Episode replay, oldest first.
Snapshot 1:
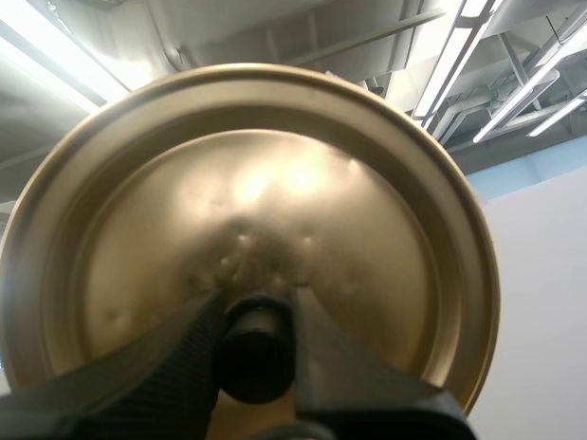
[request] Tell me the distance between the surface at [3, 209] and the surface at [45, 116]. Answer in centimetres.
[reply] From the surface at [3, 209] to the surface at [45, 116] it is 139 centimetres.
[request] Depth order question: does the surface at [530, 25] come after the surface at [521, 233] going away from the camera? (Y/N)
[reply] Y
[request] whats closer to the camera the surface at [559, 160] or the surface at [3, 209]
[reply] Of the surface at [559, 160] and the surface at [3, 209], the shallower in depth is the surface at [3, 209].
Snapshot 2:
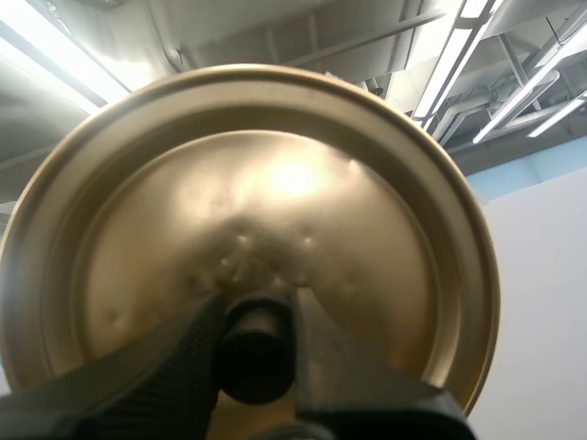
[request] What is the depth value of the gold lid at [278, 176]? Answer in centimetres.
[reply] The depth at the gold lid at [278, 176] is 14 centimetres.
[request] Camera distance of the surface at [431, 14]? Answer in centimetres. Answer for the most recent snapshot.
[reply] From where the picture was taken, the surface at [431, 14] is about 199 centimetres away.
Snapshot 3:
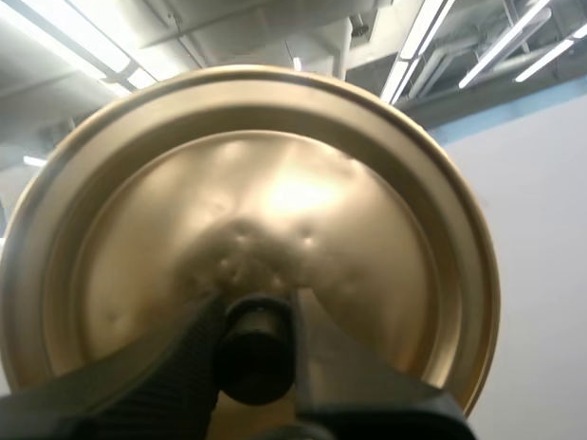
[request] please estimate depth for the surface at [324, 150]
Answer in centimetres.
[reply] The estimated depth of the surface at [324, 150] from the camera is 14 centimetres.
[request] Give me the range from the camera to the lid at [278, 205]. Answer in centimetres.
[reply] The lid at [278, 205] is at a depth of 14 centimetres.
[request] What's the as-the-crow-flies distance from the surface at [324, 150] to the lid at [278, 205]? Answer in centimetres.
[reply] The 3D distance between the surface at [324, 150] and the lid at [278, 205] comes to 3 centimetres.
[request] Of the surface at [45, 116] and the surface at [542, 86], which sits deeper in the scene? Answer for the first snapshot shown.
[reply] Of the two, the surface at [45, 116] and the surface at [542, 86], the farther is the surface at [542, 86].
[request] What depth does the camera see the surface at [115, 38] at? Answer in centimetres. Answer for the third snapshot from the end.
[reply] The surface at [115, 38] lies at roughly 175 centimetres from the camera.
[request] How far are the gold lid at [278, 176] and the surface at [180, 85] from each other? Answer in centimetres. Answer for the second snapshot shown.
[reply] The vector from the gold lid at [278, 176] to the surface at [180, 85] has a length of 5 centimetres.
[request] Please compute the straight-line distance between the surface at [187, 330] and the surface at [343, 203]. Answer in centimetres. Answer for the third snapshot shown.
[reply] Between the surface at [187, 330] and the surface at [343, 203], the distance is 7 centimetres.
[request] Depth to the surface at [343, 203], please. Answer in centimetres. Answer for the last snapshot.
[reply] The distance between the lens and the surface at [343, 203] is 14 centimetres.
